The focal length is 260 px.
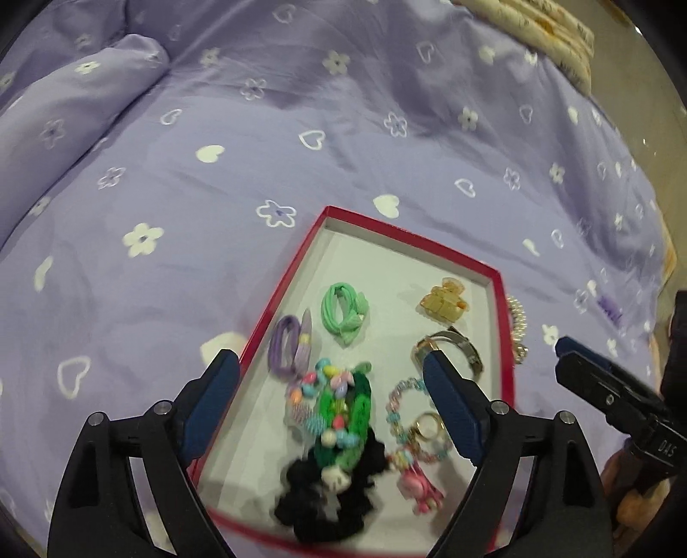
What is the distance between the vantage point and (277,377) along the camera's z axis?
0.179 meters

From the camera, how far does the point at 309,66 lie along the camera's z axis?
0.311 m

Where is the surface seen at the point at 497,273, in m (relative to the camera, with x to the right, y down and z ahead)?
(0.190, -0.011, 0.261)

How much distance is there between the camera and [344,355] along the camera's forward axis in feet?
0.658

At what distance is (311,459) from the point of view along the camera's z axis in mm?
136

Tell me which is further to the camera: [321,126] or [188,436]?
[321,126]

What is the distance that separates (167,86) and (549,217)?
79.0 centimetres

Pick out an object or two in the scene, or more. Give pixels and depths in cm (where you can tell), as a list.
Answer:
- pink charm [421, 489]: 12.9 cm
- metal watch [454, 348]: 22.1 cm
- red-rimmed box [309, 240]: 24.2 cm
- purple bedspread [300, 128]: 33.8 cm
- green hair tie [343, 310]
- purple hair tie [290, 345]

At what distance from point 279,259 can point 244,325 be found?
0.232ft

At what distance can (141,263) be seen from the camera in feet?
0.651

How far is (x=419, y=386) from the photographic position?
0.629ft

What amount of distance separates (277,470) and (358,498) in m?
0.055

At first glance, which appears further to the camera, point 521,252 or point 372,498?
point 521,252

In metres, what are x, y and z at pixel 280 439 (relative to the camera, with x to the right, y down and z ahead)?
(-0.034, 0.104, 0.152)

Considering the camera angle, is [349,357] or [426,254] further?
[426,254]

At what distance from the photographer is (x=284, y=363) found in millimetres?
180

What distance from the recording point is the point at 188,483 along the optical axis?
1.66 inches

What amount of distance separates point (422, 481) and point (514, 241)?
1.139ft
